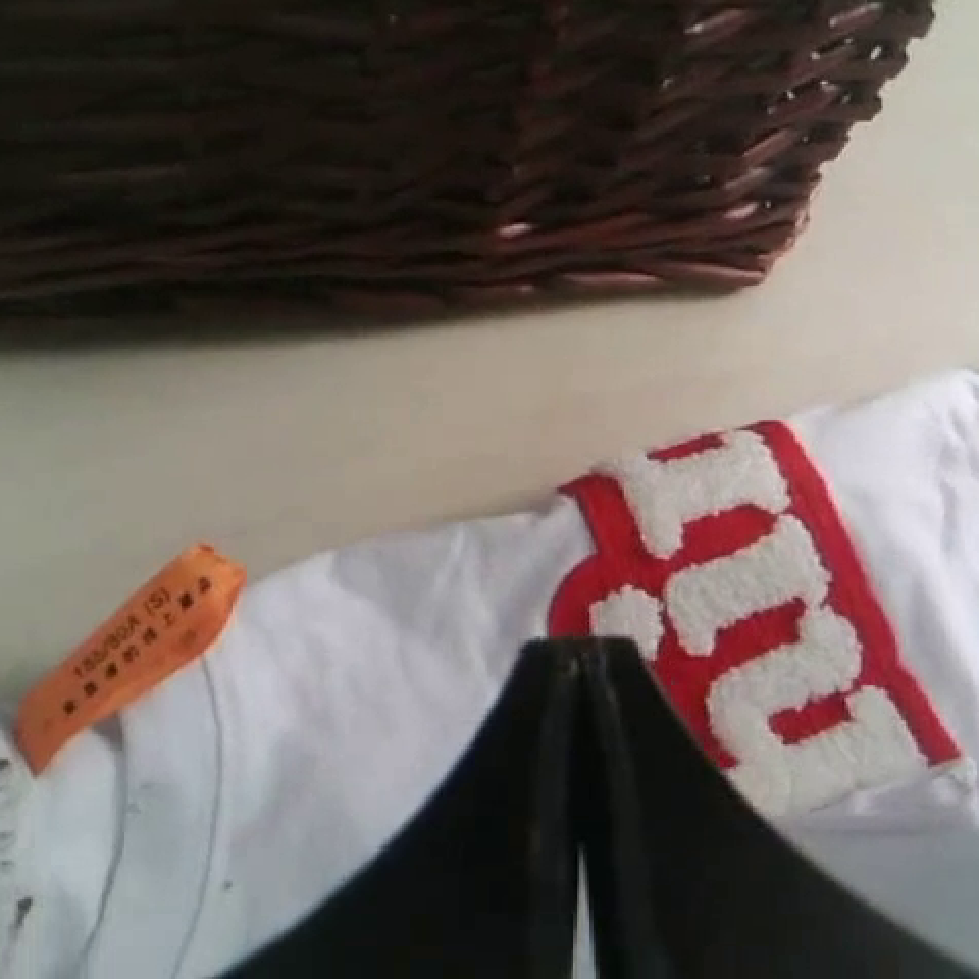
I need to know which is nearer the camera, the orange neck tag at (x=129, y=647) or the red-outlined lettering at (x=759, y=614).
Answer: orange neck tag
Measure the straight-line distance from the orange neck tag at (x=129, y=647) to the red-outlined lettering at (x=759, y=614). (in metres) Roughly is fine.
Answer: 0.15
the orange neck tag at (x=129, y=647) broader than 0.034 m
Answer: no
